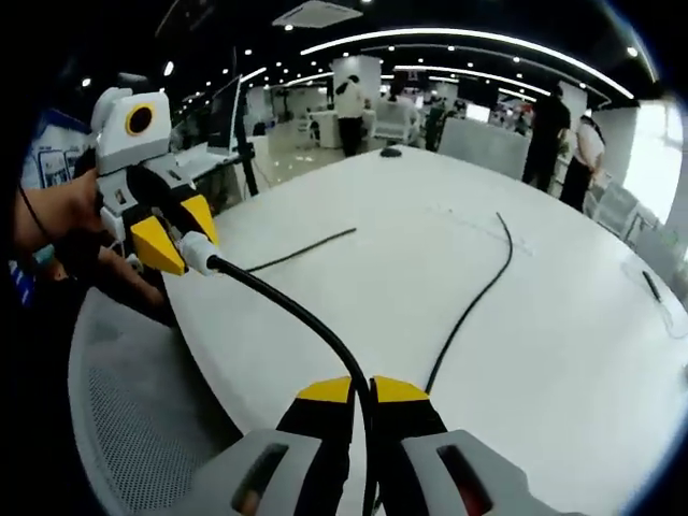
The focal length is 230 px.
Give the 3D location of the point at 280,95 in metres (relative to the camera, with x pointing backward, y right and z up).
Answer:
(-4.377, -1.892, 4.416)

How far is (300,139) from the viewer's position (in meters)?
4.235

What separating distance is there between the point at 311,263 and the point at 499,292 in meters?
0.330

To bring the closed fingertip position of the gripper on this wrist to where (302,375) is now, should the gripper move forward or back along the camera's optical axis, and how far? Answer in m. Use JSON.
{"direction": "forward", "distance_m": 0.118}

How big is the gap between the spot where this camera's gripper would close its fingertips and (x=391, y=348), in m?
0.155

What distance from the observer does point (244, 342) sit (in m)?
0.275

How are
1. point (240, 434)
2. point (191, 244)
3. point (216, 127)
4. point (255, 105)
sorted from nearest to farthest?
point (191, 244)
point (240, 434)
point (216, 127)
point (255, 105)

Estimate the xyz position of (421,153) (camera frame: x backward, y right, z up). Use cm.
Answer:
(-99.6, 33.9, 56.7)

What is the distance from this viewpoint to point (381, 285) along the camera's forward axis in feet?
1.149

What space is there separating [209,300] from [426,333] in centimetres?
35.0

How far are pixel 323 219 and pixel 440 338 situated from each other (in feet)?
1.168

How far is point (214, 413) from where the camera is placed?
205 mm

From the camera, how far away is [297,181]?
0.711 m

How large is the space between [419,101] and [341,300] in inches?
143.43

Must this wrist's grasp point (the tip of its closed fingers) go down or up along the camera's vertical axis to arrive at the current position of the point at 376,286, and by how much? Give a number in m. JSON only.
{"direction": "up", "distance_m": 0.032}

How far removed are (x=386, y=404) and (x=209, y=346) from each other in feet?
0.979

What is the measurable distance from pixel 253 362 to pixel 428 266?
0.314 metres

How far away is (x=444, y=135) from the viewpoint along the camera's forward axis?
3.213 feet

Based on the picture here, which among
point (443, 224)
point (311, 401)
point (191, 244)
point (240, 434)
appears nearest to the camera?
point (311, 401)

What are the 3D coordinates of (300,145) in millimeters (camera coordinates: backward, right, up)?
(-4196, -1117, 2548)

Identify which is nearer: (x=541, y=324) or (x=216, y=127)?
(x=541, y=324)

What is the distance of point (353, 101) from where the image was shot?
2785mm

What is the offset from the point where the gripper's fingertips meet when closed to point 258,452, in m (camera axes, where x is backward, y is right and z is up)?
(0.082, -0.030, 0.010)

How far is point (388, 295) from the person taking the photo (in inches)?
13.20

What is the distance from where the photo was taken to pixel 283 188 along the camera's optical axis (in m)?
0.668

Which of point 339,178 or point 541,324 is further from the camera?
point 339,178
